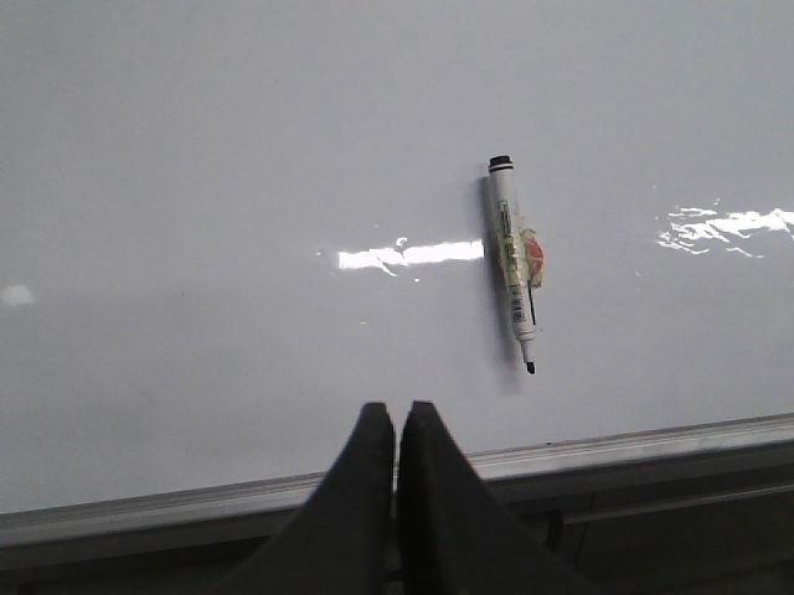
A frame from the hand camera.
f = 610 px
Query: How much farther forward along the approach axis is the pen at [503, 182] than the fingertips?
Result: 27.3 centimeters.
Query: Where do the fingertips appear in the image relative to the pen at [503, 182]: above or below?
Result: Below.
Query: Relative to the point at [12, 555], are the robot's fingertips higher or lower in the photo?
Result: Higher.
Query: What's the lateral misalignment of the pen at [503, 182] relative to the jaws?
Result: 6.9 centimeters right.
